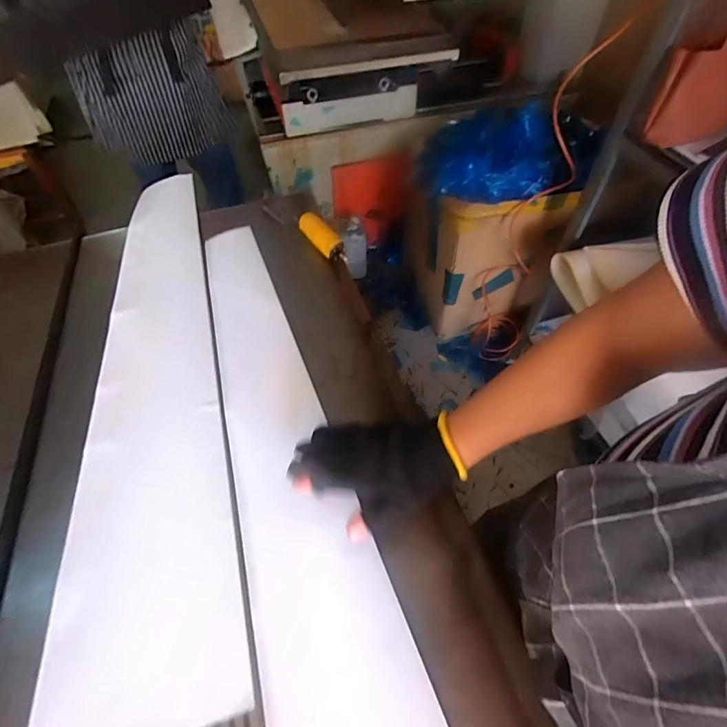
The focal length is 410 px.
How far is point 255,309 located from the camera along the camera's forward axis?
615 mm

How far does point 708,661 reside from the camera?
6.62 inches

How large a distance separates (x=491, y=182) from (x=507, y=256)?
244 mm

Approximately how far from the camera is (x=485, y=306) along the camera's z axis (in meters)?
1.440

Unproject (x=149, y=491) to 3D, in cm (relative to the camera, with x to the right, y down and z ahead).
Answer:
(-25.8, 15.5, 49.9)

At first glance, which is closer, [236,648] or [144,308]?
[236,648]

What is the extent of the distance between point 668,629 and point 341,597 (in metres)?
0.389

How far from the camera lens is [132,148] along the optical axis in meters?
1.323

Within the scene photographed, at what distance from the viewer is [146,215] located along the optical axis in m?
0.769

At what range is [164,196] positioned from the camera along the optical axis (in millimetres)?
789

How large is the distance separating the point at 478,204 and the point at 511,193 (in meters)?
0.091

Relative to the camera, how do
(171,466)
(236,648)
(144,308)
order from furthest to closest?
(144,308) > (171,466) > (236,648)

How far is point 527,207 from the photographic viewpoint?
1.142 metres

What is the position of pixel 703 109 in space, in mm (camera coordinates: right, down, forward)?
(628, -468, 763)

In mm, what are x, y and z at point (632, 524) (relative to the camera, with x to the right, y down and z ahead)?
(129, 77, 199)

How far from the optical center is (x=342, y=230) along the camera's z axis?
1573 millimetres

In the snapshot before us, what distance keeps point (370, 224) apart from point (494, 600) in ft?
5.050

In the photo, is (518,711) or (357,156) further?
(357,156)

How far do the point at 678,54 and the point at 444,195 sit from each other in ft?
1.826

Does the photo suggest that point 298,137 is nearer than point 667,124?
No

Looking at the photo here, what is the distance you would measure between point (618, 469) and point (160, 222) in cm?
81.0

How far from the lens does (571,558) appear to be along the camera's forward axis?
0.750 ft

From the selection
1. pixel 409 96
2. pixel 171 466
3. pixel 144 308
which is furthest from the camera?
pixel 409 96
